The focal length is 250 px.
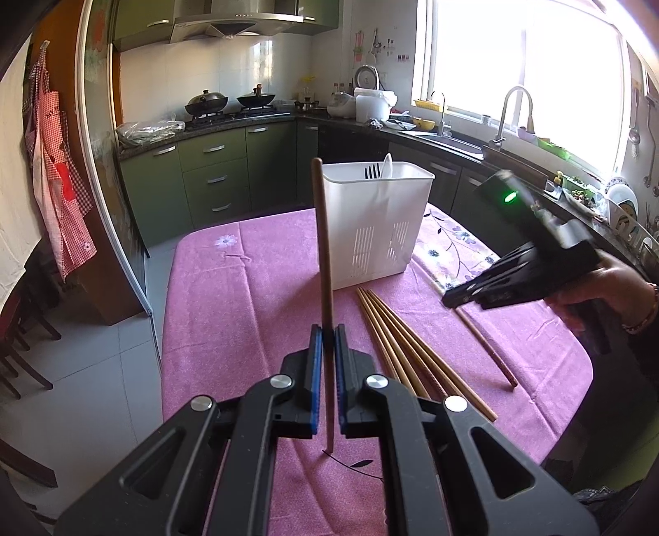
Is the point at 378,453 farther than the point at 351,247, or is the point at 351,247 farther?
the point at 351,247

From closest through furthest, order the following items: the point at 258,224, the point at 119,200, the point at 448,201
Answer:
the point at 258,224, the point at 448,201, the point at 119,200

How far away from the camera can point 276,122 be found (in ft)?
5.064

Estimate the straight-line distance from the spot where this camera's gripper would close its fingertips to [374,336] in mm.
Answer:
176

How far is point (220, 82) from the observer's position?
1514 mm

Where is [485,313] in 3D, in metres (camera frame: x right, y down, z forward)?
(0.234, 0.064, 0.317)

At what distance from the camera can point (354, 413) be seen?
0.222 feet

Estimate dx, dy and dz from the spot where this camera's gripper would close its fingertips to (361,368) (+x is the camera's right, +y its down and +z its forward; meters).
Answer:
(0.013, 0.001, -0.042)

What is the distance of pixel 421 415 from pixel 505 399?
256 mm

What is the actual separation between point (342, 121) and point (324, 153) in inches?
10.49

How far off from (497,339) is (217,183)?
1.763 metres

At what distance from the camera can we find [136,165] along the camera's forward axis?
1132 mm

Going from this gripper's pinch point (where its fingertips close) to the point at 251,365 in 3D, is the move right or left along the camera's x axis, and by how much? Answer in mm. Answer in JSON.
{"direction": "left", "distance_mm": 81}

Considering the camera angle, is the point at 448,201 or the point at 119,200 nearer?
the point at 448,201

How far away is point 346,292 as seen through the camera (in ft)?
1.143

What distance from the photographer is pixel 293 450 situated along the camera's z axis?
7.36 inches

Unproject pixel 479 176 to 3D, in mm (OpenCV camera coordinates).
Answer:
(579, -355, 784)

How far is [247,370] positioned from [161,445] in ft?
0.711

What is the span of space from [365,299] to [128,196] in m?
1.664

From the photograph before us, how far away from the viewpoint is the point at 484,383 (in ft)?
0.768

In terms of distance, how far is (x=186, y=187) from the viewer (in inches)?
56.75

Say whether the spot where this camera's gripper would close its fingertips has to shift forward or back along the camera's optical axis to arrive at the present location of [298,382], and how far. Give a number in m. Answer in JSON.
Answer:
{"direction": "back", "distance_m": 0.049}

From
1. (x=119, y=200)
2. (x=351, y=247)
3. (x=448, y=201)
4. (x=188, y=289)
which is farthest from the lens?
(x=119, y=200)

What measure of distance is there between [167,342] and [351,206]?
276mm

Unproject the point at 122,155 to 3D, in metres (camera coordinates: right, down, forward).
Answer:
(-1.233, -0.694, 1.035)

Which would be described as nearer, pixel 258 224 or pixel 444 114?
pixel 258 224

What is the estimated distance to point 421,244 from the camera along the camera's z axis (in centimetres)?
44.7
